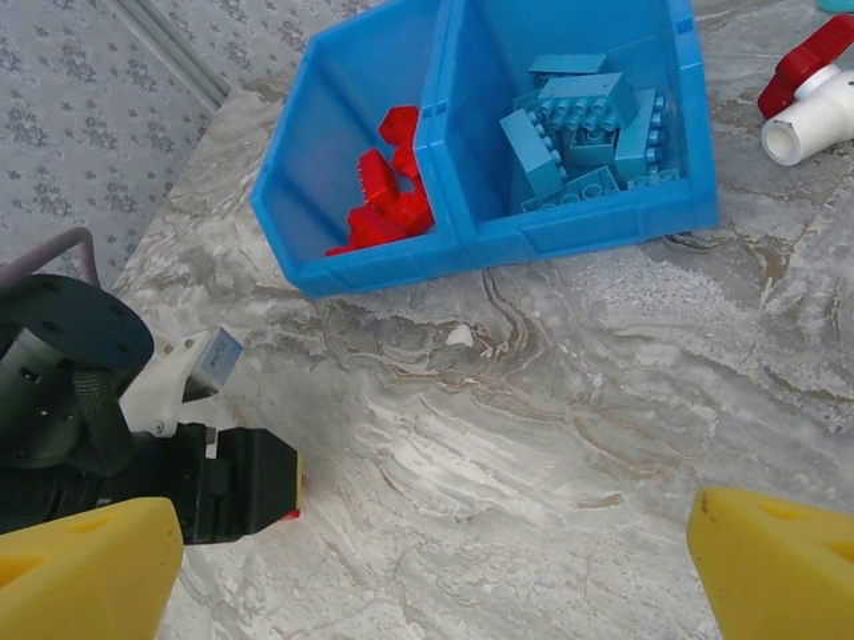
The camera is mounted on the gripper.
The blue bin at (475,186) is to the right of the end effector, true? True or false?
true
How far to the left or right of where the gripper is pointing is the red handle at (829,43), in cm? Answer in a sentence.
Relative to the jaws, the side-to-side position of the red handle at (829,43) is 23.0 centimeters right.
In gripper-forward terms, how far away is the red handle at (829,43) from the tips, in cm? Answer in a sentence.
To be level with the red handle at (829,43), the gripper must still advance 26.6 centimeters.
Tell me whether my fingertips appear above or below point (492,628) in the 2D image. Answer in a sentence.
The fingertips appear above point (492,628) in the 2D image.
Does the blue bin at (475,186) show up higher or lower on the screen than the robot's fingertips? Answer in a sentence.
The blue bin at (475,186) is higher in the photo.
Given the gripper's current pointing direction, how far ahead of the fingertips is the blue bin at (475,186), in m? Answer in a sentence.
The forward offset of the blue bin at (475,186) from the gripper's fingertips along the gripper's pointing direction is 0.286 meters.
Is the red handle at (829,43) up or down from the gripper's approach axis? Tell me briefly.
It's up.
